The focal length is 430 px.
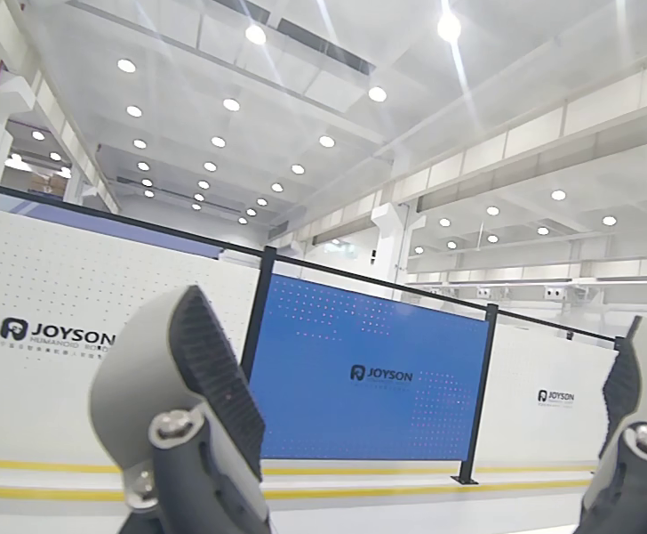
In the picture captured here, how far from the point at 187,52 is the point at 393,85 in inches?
119.90

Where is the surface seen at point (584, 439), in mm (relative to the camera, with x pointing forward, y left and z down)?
(2747, -1902, 1275)

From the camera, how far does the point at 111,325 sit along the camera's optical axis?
6.586 feet

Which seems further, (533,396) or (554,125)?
(554,125)

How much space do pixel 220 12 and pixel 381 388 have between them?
576.7 centimetres

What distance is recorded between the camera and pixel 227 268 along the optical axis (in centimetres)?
213.2

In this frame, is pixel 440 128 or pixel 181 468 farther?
pixel 440 128

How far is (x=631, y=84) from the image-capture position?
4.897m

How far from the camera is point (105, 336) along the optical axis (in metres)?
1.997

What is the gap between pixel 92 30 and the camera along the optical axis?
22.790ft

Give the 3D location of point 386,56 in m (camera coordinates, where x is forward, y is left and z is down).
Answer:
(5.968, -0.854, -2.896)

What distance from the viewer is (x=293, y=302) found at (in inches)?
86.62

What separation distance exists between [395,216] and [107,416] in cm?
784.6

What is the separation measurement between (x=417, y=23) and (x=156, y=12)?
11.683 ft

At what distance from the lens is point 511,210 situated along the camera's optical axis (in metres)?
6.913

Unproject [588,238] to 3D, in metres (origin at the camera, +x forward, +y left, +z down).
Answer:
(6.410, -4.365, -0.518)

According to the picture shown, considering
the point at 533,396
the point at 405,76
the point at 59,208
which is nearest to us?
the point at 59,208

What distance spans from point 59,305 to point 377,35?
17.342 ft

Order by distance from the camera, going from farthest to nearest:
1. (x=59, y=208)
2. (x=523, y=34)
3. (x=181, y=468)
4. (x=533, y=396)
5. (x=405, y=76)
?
(x=405, y=76)
(x=523, y=34)
(x=533, y=396)
(x=59, y=208)
(x=181, y=468)

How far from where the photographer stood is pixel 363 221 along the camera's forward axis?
815.6cm

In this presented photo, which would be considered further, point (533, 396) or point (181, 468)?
point (533, 396)

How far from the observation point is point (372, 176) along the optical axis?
318.04 inches

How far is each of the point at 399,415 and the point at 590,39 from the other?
5.387 meters
